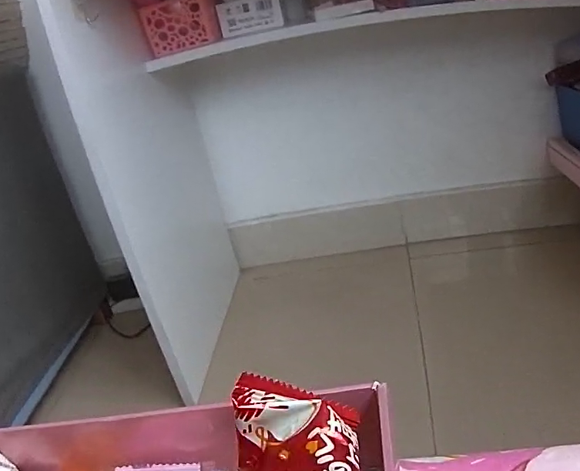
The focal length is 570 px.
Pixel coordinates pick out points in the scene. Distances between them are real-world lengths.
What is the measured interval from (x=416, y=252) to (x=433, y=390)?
375 mm

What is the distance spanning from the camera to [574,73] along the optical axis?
81.4 cm

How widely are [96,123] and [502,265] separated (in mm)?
684

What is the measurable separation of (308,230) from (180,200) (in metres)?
0.302

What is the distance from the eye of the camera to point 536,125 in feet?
3.132

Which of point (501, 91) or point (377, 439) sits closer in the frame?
point (377, 439)

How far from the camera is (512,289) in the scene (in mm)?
869

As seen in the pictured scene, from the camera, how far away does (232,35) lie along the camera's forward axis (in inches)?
32.30

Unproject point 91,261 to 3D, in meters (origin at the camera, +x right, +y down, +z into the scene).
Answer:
(-0.368, 0.039, 1.025)

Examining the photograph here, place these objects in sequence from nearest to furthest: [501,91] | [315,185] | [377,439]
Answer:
1. [377,439]
2. [501,91]
3. [315,185]

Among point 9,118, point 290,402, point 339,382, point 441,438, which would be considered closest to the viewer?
point 290,402

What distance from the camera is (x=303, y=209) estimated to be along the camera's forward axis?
1074 mm

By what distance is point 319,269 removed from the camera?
105.3 cm

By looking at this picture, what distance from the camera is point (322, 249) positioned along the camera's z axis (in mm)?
1091

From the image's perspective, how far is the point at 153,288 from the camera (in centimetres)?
71.7

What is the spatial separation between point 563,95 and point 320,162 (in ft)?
1.466

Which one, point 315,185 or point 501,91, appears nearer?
point 501,91

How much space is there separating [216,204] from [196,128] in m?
0.143

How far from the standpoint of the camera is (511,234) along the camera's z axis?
3.367ft

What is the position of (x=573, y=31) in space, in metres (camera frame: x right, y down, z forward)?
(0.478, -0.373, 0.868)

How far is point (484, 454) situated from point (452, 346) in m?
0.584

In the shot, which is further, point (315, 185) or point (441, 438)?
point (315, 185)

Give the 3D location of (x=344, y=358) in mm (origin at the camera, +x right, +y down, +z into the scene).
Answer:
(78, 175, 807)
